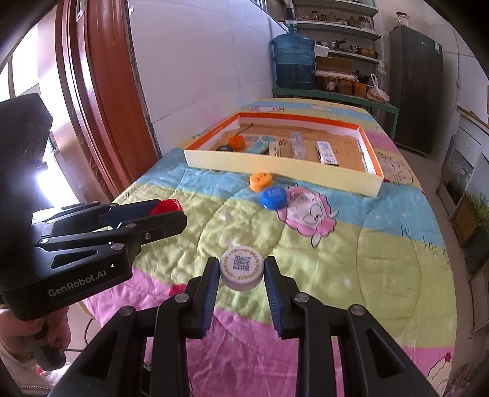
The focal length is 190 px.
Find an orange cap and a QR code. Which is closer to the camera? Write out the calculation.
Orange cap: pixel (260, 181), depth ≈ 23.4 cm
QR code: pixel (241, 262), depth ≈ 11.9 cm
Depths: 11.9 < 23.4
Closer to the camera: QR code
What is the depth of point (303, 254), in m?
0.164
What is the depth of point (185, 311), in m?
0.069
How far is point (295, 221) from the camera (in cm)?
19.4
